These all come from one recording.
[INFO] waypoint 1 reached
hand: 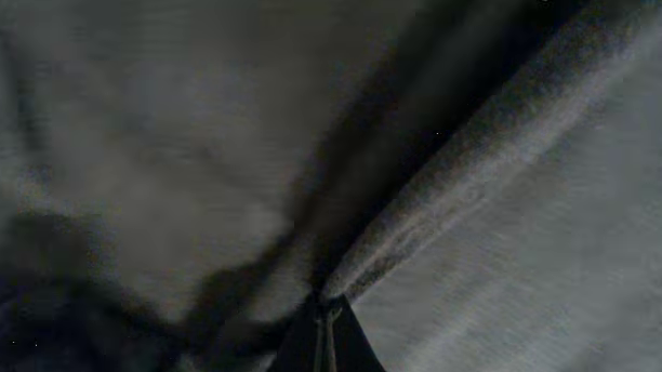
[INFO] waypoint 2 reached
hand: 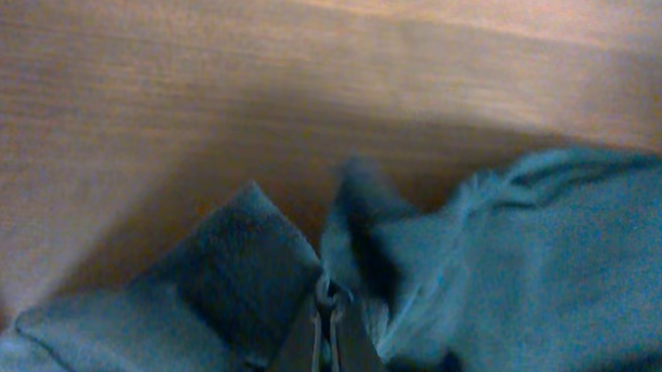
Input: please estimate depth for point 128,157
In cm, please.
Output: 17.6
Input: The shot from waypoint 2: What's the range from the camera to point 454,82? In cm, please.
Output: 21.8
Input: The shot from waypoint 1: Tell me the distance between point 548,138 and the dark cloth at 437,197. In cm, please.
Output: 2.8
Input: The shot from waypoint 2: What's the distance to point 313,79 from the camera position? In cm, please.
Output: 19.7
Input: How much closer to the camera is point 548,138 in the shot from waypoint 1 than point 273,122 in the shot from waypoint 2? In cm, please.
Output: 11.2
